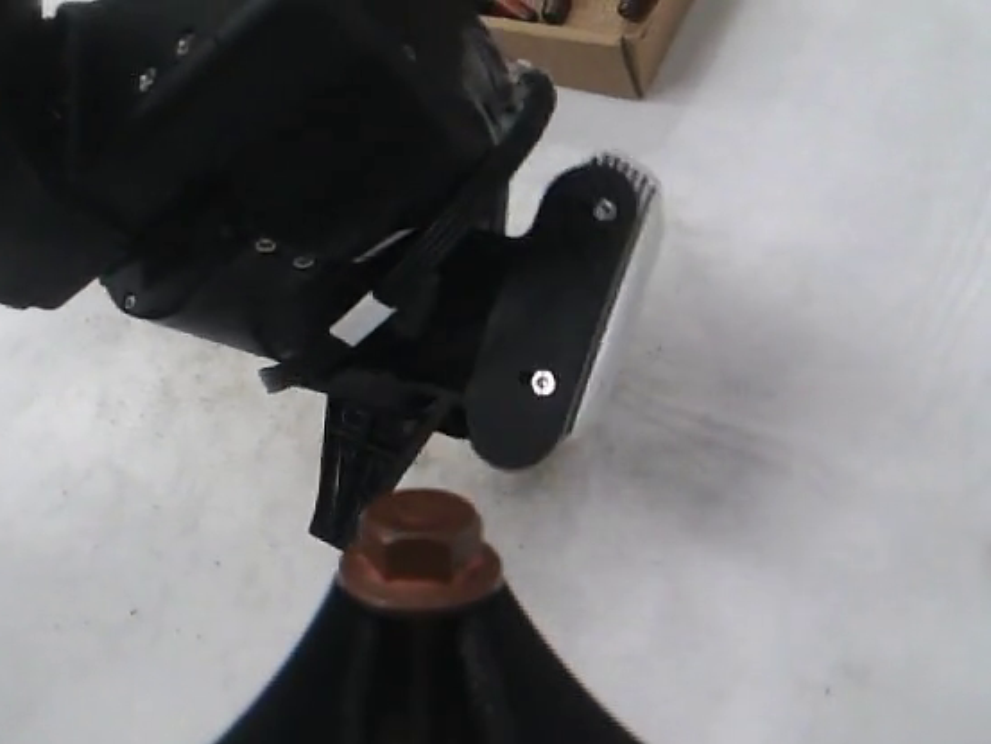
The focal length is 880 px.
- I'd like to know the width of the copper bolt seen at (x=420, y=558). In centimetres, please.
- ~1.8 centimetres.
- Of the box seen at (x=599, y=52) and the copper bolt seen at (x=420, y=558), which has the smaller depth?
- The copper bolt.
